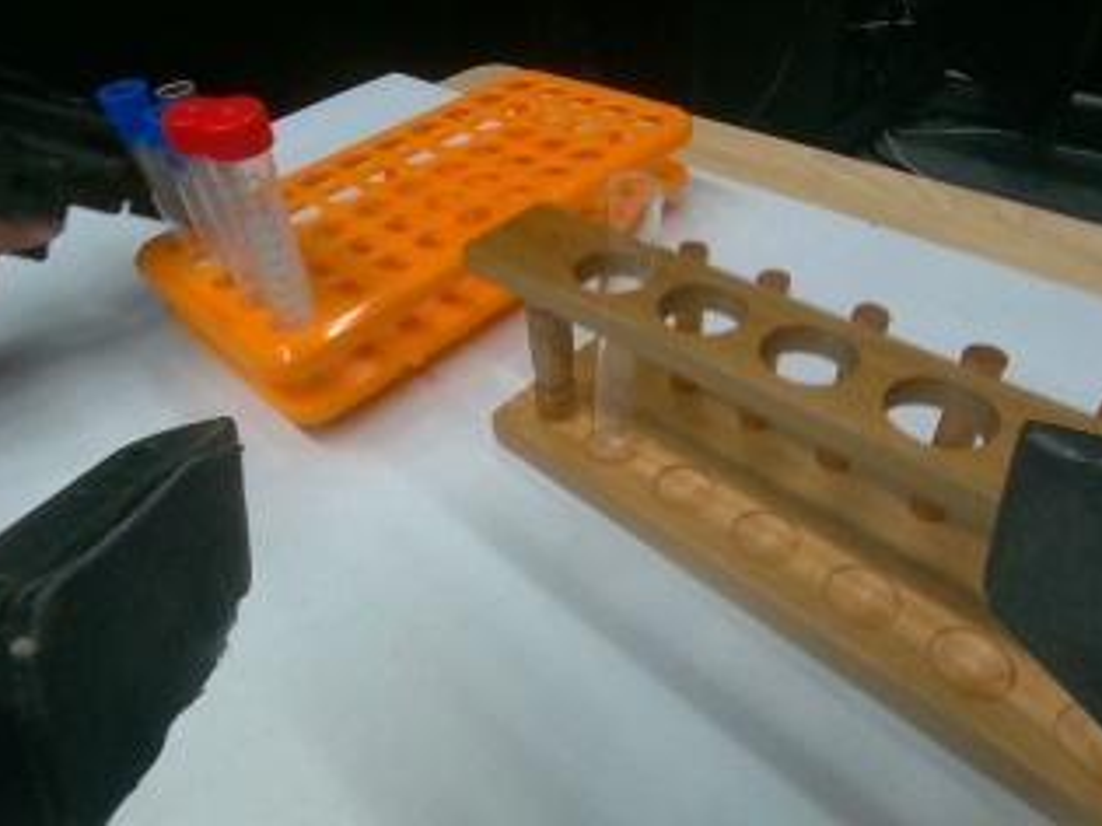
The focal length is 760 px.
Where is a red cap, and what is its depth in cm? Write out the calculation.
Position in the image: (236, 117)
Opposite edges: (201, 127), (267, 127)
Size in the image = 267 - 201 = 66 px
Actual size ≈ 1.8 cm
Distance = focal length × actual size / size in the image = 760 × 1.8 / 66 = 20.7 cm
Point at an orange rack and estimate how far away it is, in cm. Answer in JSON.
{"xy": [526, 141], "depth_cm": 36.5}
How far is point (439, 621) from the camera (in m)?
0.23
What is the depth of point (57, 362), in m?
0.35
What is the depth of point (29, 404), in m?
0.33
